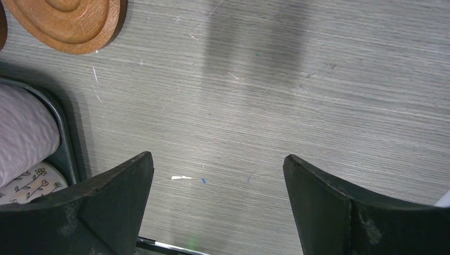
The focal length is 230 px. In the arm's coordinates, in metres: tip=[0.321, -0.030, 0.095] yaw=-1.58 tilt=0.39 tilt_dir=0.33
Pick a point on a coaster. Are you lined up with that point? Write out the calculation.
Coaster: pixel (41, 180)
Where the gripper would land: (230, 106)
Offset right in the picture ≈ -0.233 m
Offset up in the picture ≈ -0.103 m
Picture right, in the arm's axes = (cos(yaw), sin(yaw)) = (cos(-1.58), sin(-1.58)) = (-0.009, -1.000)
Picture up, in the arm's axes = (-sin(yaw), cos(yaw)) = (1.000, -0.009)
Move = offset right × picture right + offset up × picture up = -0.233 × (-0.009, -1.000) + (-0.103) × (1.000, -0.009) = (-0.101, 0.234) m
Goal = tip + move = (0.321, -0.030) + (-0.101, 0.234) = (0.220, 0.204) m
Length of the move = √((-0.101)² + 0.234²) = 0.255 m
Lined up (within 0.02 m)? 0.255 ≥ 0.02, so no
